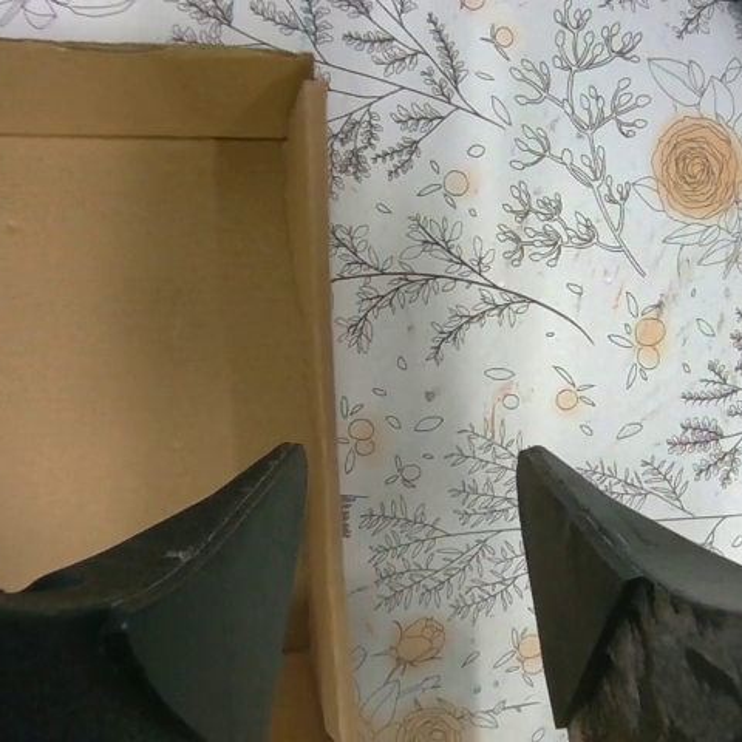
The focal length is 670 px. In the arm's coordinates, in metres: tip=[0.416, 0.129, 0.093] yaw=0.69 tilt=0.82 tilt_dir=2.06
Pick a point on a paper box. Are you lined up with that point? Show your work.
Paper box: at (40, 289)
Where the gripper would land if lowered vertically: (362, 412)
Error right in the picture ≈ -0.104 m
Error up in the picture ≈ 0.043 m
Picture right, in the arm's axes = (cos(yaw), sin(yaw)) = (cos(0.69), sin(0.69)) = (0.771, 0.637)
Picture up, in the arm's axes = (-sin(yaw), cos(yaw)) = (-0.637, 0.771)
Move = error right × picture right + error up × picture up = -0.104 × (0.771, 0.637) + 0.043 × (-0.637, 0.771) = (-0.108, -0.033) m
Target = tip + move = (0.416, 0.129) + (-0.108, -0.033) = (0.308, 0.096) m
Length of the move = √((-0.108)² + (-0.033)²) = 0.113 m
Lined up (within 0.02 m)? 0.113 ≥ 0.02, so no
